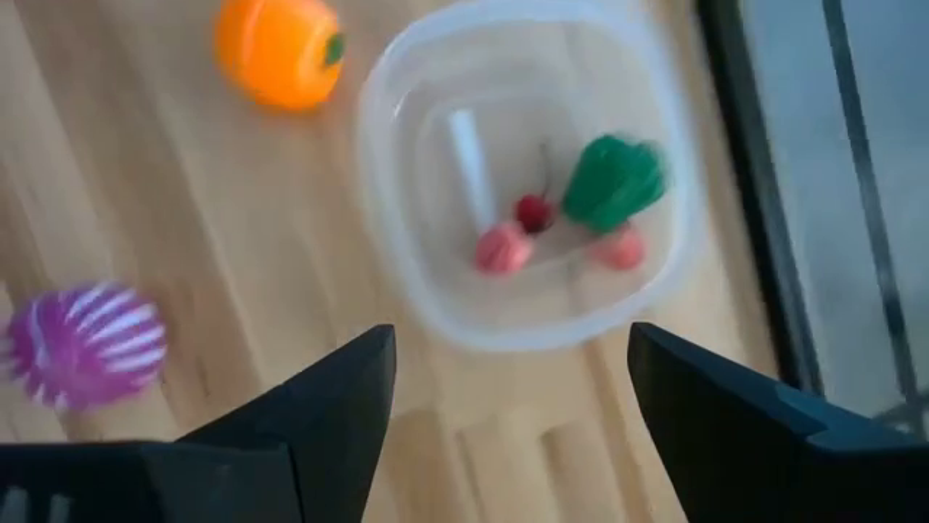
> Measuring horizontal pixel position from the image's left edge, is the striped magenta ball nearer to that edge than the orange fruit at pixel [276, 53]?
yes
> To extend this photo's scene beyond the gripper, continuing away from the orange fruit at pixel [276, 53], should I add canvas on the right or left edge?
right
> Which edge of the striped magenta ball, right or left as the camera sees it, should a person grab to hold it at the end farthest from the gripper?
left
